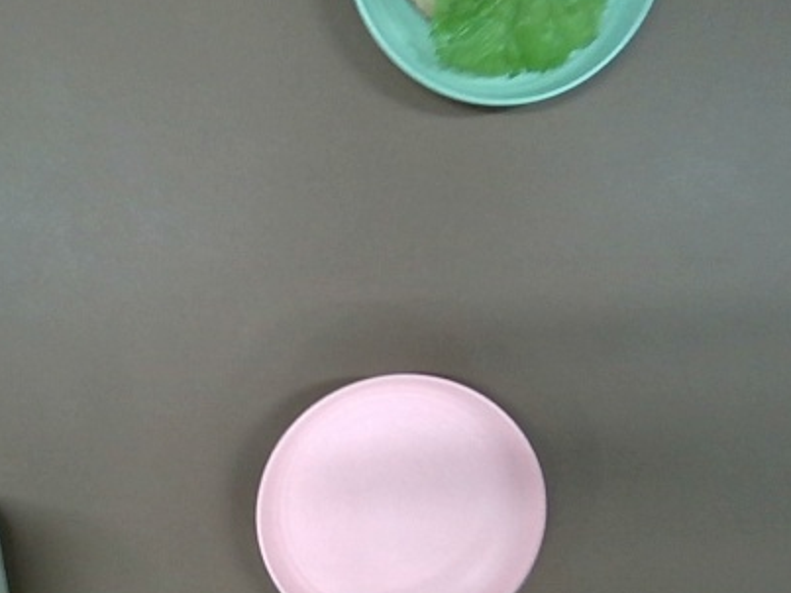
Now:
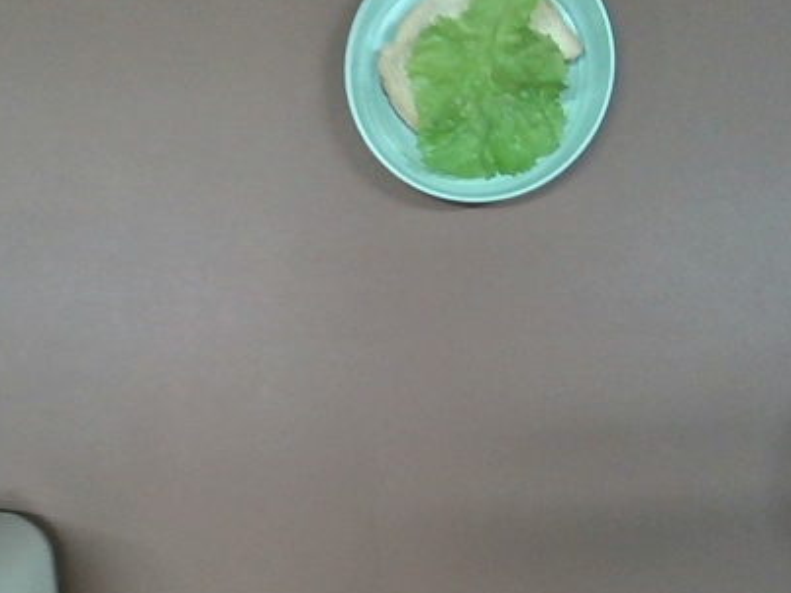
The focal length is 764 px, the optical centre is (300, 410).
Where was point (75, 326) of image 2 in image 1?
[10, 263]
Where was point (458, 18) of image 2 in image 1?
out of view
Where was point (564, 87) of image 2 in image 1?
out of view
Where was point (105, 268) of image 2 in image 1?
[44, 188]
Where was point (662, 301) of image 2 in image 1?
[705, 224]
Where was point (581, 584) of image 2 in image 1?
[606, 545]
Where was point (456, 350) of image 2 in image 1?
[471, 285]
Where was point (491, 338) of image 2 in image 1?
[512, 270]
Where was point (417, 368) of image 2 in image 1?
[426, 306]
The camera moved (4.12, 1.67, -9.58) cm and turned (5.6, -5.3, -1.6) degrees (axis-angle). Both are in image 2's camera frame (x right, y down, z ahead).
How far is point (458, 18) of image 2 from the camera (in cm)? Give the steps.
Match in image 1: out of view, so can't triangulate
Estimated depth ≈ 55.3 cm
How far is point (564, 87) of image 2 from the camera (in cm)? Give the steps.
Match in image 1: out of view, so can't triangulate
Estimated depth ≈ 55.2 cm
